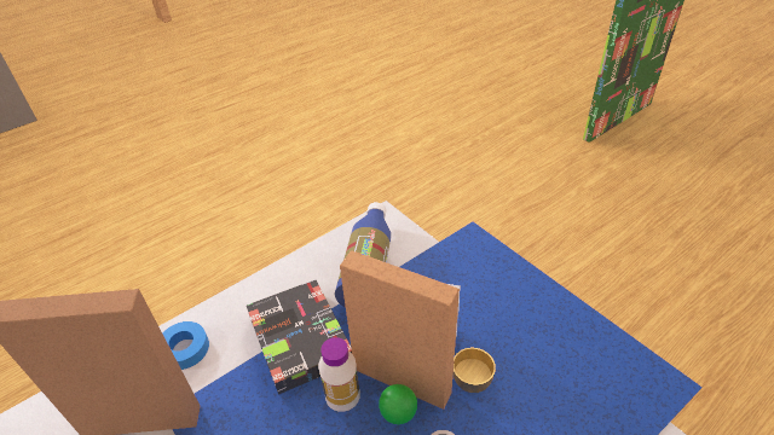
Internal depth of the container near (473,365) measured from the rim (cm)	2
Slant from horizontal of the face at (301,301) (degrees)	0
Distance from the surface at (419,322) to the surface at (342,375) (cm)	12
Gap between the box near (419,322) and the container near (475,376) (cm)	1
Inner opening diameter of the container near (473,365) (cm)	5
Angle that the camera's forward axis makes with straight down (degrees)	48
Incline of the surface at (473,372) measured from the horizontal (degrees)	0
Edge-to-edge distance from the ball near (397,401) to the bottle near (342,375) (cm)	3
